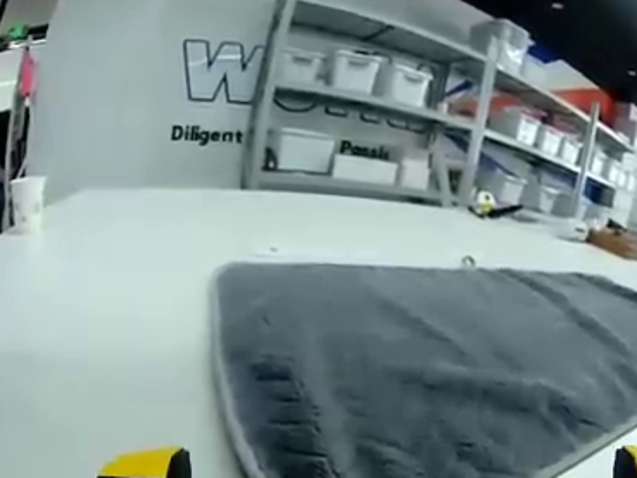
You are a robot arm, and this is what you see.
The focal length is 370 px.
Query: Depth estimate for the point at (499, 471), please. Answer in a sentence.
Result: The camera is separated from the point at (499, 471) by 5.4 inches.
Query: Tell me the depth offset from the point at (632, 295) to the point at (627, 275). Answer in a sentence.
Result: Compared with the point at (632, 295), the point at (627, 275) is farther from the lens by 9.1 inches.
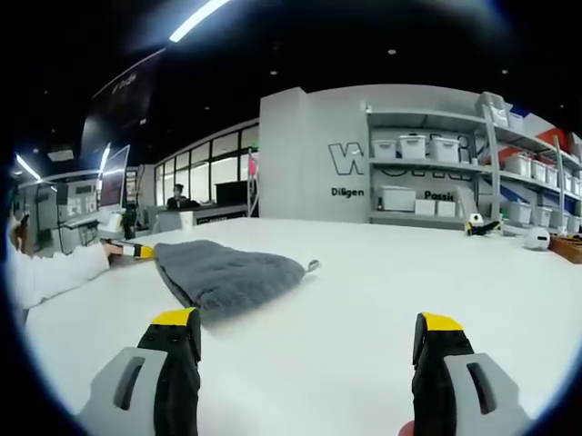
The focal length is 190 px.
Query: Depth estimate for the point at (346, 382), please. Answer in a sentence.
Result: The camera is separated from the point at (346, 382) by 4.5 inches.
Query: Tell me the depth offset from the point at (238, 289) to the point at (211, 154). Answer in a sentence.
Result: Compared with the point at (238, 289), the point at (211, 154) is farther from the lens by 154.0 inches.
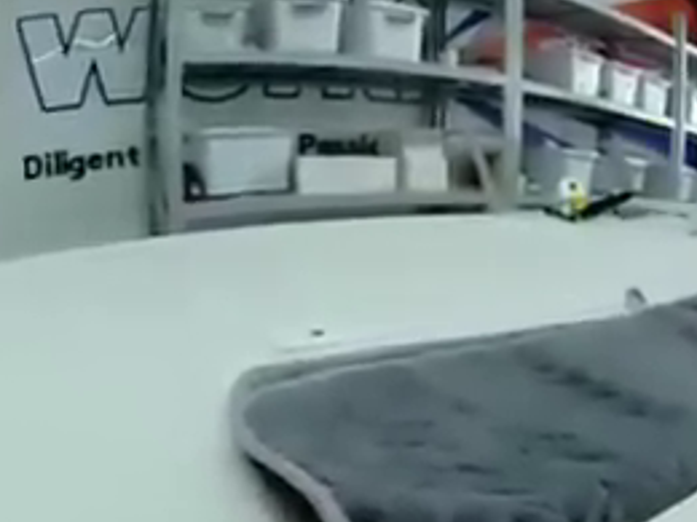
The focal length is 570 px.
Query: Depth estimate for the point at (293, 298), please. Answer in a sentence.
Result: The camera is separated from the point at (293, 298) by 18.6 inches.
Query: Tell me the depth offset from the point at (516, 113) to the point at (604, 20). Answer in a sentence.
Result: Compared with the point at (516, 113), the point at (604, 20) is farther from the lens by 18.5 inches.
